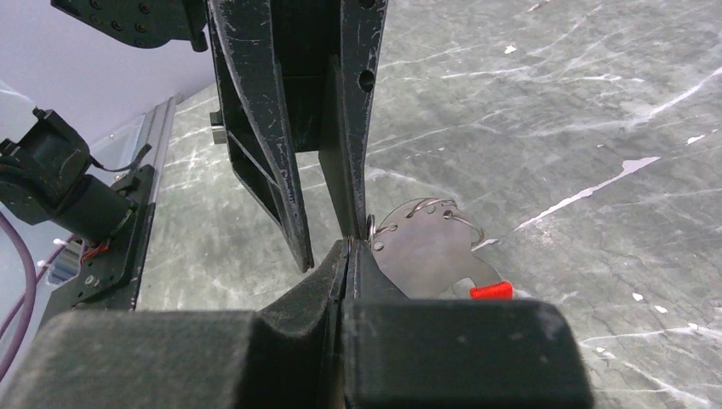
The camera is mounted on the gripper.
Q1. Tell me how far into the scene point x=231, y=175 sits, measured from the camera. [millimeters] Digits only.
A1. 423

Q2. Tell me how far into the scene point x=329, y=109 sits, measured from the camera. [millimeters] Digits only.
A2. 180

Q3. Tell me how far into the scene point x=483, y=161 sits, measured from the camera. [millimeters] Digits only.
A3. 289

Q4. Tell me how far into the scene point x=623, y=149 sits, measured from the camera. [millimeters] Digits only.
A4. 247

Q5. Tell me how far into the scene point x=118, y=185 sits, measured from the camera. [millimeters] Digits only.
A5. 489

